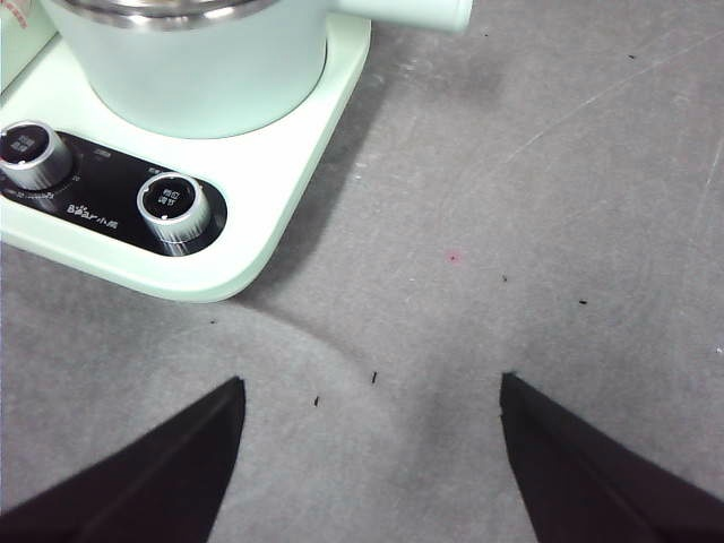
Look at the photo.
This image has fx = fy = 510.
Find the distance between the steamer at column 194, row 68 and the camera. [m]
about 0.259 meters

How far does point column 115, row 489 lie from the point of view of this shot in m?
about 0.075 meters

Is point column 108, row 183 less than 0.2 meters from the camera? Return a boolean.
false

